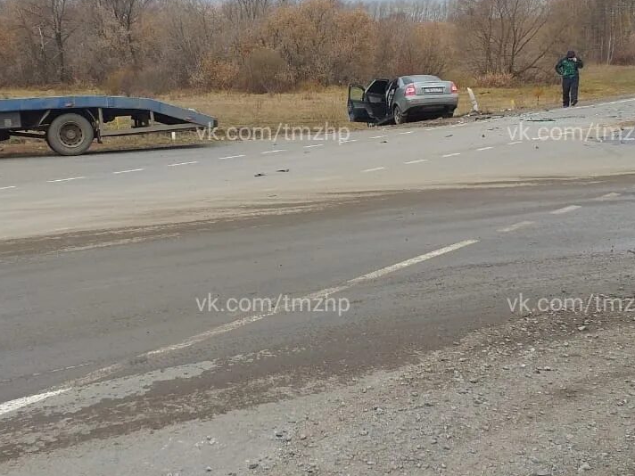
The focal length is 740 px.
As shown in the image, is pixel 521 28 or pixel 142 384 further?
pixel 521 28

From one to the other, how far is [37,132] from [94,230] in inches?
397

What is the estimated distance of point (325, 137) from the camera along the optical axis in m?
20.7

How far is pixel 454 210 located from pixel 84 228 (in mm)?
4530

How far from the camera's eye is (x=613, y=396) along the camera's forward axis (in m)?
4.11

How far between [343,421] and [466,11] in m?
60.5

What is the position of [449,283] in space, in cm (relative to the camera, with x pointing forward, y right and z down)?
(620, 109, 36)

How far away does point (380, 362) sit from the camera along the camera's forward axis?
4.64m

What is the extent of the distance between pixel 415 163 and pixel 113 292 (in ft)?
28.9

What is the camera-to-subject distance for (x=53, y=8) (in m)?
70.9

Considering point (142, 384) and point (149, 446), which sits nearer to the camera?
point (149, 446)

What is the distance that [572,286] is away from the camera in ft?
19.7

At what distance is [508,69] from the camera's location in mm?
58477

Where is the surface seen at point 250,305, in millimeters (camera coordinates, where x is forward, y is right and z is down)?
(5821, -521, 511)

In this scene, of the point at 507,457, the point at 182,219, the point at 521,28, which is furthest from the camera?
the point at 521,28

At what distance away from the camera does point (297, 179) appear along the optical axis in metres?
12.6

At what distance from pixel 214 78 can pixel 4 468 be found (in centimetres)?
5949

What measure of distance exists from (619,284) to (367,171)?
7.52 meters

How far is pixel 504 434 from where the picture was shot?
3737mm

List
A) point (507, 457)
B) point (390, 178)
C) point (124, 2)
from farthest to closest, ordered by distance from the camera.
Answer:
point (124, 2), point (390, 178), point (507, 457)

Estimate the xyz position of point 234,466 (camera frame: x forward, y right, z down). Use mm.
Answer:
(3525, -383, 1040)

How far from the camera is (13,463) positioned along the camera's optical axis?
11.8 ft

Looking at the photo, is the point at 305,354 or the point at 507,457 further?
the point at 305,354
